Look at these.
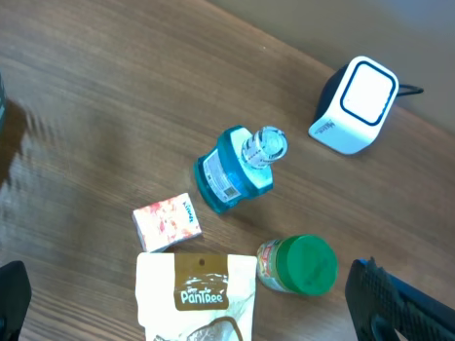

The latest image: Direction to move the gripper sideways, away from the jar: left.
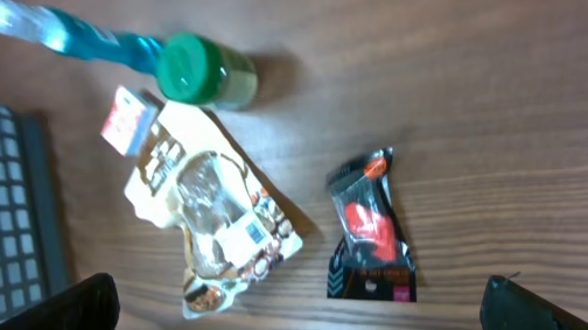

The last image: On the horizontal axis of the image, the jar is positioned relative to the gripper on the left.
